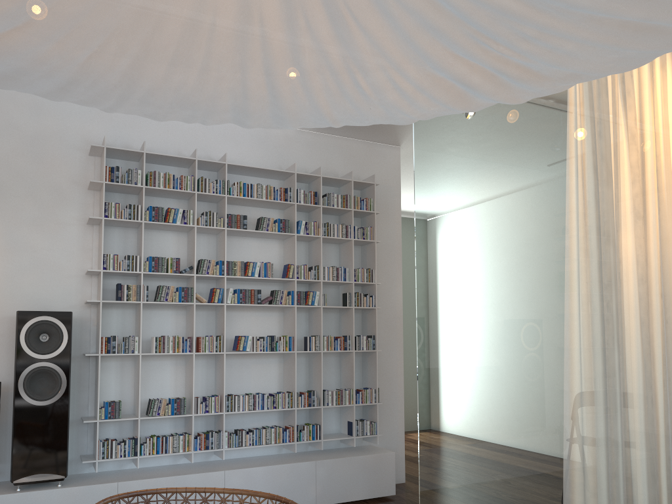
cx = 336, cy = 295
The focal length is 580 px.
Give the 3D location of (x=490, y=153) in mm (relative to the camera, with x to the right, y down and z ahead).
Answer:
(496, -455, 1862)

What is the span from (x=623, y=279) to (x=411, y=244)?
20.5 ft

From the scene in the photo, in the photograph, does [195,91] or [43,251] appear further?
[43,251]

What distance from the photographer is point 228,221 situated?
3.99 metres

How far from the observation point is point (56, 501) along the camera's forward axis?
10.7 ft

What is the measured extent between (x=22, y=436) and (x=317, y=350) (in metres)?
1.93

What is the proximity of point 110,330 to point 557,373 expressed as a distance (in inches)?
119

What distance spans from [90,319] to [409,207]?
4428 millimetres

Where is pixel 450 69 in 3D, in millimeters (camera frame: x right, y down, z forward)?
(126, -250, 640)

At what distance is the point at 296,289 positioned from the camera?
163 inches

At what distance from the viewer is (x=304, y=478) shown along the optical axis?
3936mm

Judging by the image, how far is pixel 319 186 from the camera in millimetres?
4329

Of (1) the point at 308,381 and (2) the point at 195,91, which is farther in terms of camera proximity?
(1) the point at 308,381

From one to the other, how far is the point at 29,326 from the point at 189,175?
1462 millimetres

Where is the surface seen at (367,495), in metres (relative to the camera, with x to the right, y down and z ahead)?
(0.22, 1.42, 4.14)

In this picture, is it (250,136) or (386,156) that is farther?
(386,156)

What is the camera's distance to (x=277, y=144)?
4.42 m

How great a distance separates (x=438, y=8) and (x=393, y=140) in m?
4.36

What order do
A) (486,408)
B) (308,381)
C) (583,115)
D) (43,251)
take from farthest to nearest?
(308,381)
(43,251)
(486,408)
(583,115)

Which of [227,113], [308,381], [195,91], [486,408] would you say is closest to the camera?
[195,91]

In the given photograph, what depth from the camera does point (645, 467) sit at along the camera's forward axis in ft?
4.45

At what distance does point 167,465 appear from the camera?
3.87m

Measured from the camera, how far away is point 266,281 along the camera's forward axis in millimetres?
4206
